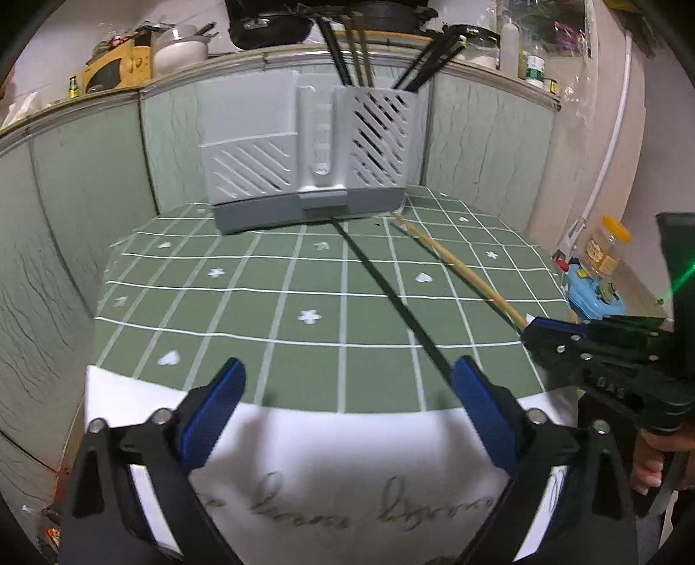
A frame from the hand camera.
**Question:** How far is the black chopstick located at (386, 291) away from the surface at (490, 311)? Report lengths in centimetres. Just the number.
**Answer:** 9.4

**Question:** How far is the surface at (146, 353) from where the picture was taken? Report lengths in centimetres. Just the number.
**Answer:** 15.5

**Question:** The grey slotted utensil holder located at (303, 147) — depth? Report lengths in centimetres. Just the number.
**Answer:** 25.5

